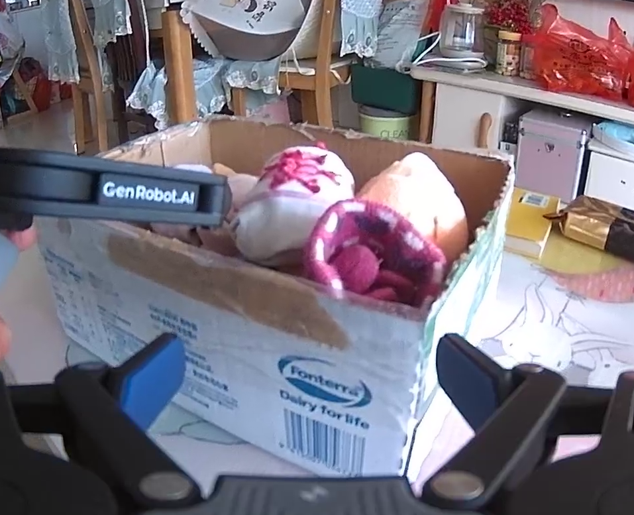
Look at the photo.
Prompt: Tell me which of point [575, 238] and point [320, 61] sits nearer to the lens.
Response: point [575, 238]

Prompt: Looking at this photo, is the tabletop at pixel [613, 356] farther from the camera than the yellow book at pixel [530, 213]?
Response: No.

Prompt: Point [178, 287]: more than 400 millimetres from the lens or not?
Response: No.

Prompt: Tell me the distance from the camera to point [92, 410]. Measure in mm. A rough figure will do. Digits only.
Response: 73

Prompt: At what distance from the camera does point [351, 42] appear? Measure in mm. A rough figure will do. Digits only.
Response: 1609

